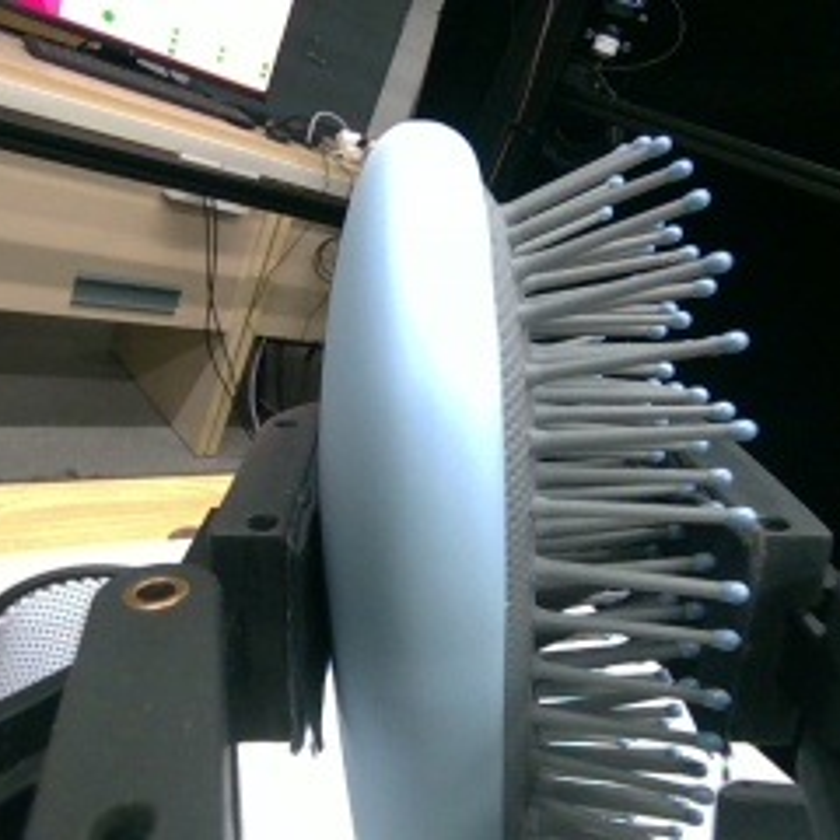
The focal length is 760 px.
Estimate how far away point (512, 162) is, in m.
1.424
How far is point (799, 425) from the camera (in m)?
1.177
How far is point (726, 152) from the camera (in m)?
1.194
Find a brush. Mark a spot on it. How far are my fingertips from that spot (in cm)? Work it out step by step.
Where the fingertips would meet: pixel (472, 470), depth ~ 11.4 cm
Brush: pixel (505, 694), depth ~ 7.1 cm
Ahead = object depth - fingertip depth = 7.1 - 11.4 = -4.3 cm
Right of the fingertips ~ 0.0 cm
Down from the fingertips ~ 1.8 cm
Distance = sqrt(ahead**2 + right**2 + down**2) = sqrt((-4.3)**2 + 0.0**2 + 1.8**2) = 4.7 cm
